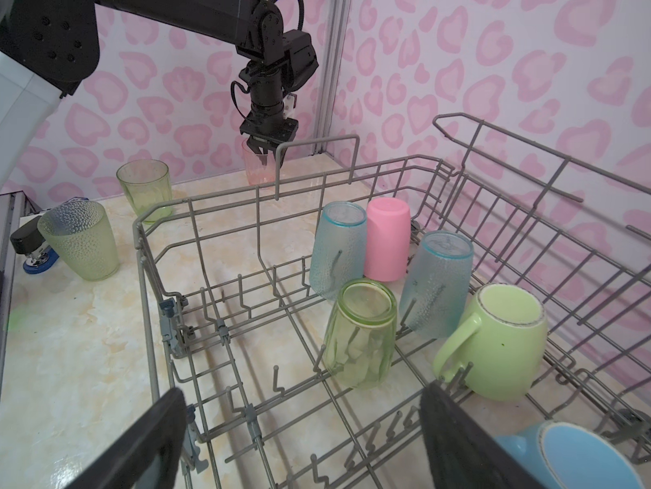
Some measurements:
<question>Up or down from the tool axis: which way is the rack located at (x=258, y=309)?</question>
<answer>down</answer>
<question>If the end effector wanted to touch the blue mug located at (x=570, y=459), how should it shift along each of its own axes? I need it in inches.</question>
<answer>right 7.3 in, down 4.7 in, forward 1.6 in</answer>
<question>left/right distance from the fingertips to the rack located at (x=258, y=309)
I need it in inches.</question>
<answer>left 2.4 in</answer>
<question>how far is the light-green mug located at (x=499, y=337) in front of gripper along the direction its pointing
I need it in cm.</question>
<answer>roughly 13.8 cm</answer>
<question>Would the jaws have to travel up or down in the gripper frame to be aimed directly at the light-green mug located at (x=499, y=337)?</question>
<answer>down</answer>
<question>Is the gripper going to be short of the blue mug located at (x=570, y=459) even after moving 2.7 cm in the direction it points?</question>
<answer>yes</answer>
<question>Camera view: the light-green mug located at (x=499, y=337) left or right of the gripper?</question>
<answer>right</answer>
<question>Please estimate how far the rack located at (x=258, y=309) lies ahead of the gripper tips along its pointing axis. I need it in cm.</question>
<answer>roughly 27.1 cm</answer>
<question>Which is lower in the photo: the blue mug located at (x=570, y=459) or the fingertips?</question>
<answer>the blue mug located at (x=570, y=459)</answer>
